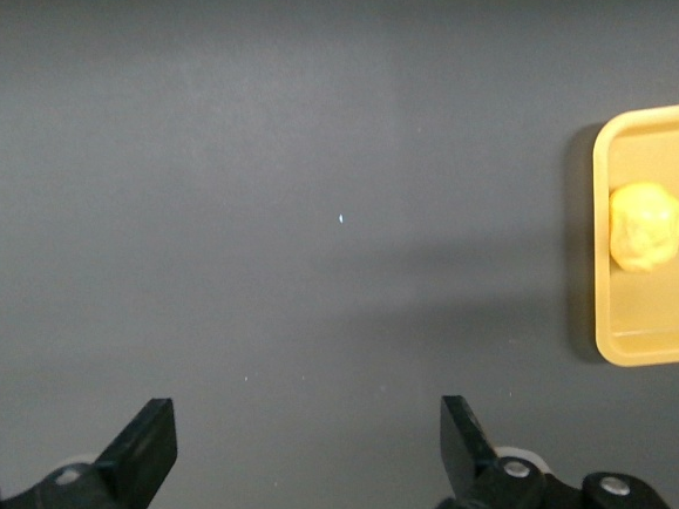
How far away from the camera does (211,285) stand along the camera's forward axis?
509mm

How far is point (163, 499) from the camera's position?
22.22 inches

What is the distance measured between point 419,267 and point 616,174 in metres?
0.224

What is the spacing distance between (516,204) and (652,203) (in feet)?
0.402

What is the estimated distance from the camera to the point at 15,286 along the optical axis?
0.517 metres

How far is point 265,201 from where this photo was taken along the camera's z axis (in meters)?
0.489

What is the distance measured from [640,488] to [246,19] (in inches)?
19.14

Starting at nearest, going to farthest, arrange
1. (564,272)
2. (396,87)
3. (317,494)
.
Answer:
(396,87), (564,272), (317,494)

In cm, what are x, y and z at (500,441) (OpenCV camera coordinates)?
(19.0, 22.1, 53.4)

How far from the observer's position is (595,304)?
49.9 centimetres

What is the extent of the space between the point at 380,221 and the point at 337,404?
0.722 feet

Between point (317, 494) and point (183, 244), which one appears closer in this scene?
point (183, 244)

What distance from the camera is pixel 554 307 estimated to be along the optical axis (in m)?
0.501

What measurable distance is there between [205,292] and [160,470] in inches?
15.15

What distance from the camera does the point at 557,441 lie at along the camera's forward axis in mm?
531

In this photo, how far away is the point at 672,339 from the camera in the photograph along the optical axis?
491 mm

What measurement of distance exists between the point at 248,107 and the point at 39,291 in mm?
321

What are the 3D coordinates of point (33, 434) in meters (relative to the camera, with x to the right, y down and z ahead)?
(-0.377, 0.222, 0.553)

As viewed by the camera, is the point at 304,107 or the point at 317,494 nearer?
the point at 304,107

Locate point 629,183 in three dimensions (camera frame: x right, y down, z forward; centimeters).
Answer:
(29.1, -7.1, 45.3)

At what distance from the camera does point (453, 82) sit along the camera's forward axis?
46.0cm

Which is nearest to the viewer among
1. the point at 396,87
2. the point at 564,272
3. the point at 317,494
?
the point at 396,87
